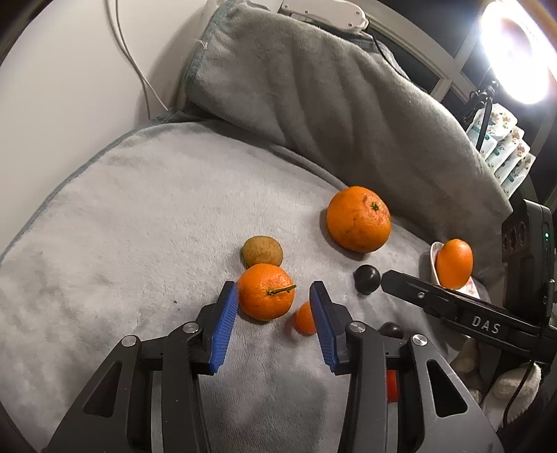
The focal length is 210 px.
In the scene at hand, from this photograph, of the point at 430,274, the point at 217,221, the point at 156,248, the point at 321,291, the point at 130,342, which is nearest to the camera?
the point at 130,342

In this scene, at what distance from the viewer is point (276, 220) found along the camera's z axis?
20.2 centimetres

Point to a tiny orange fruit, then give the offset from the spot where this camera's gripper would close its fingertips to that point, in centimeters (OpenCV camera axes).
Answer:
(304, 318), offset (2.0, 2.2, 0.2)

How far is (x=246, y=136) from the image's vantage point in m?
0.277

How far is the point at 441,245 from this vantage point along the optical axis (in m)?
0.277

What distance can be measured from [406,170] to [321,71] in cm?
17.4

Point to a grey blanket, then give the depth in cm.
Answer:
(139,216), 14.2 cm

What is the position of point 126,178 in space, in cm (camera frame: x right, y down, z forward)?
(-13.5, -4.8, 15.8)

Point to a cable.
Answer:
[132,59]

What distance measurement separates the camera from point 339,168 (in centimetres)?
29.0

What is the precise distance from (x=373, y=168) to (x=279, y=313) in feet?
0.789

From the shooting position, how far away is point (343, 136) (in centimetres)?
25.1

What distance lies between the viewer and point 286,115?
25.4 centimetres

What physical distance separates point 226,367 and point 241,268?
72 mm

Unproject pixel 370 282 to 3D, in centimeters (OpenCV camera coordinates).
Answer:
(8.9, 4.6, 17.9)

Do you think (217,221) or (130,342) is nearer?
(130,342)

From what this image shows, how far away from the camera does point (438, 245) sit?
0.272 metres

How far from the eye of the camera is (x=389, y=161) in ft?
0.827

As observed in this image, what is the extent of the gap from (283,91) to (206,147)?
0.122 meters

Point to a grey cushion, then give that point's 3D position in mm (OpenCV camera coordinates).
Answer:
(331, 91), at (69, -172, 214)

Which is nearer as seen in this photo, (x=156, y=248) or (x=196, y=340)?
(x=196, y=340)

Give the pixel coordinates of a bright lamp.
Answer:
(515, 52)

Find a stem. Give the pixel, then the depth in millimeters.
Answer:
[266,291], 122 millimeters
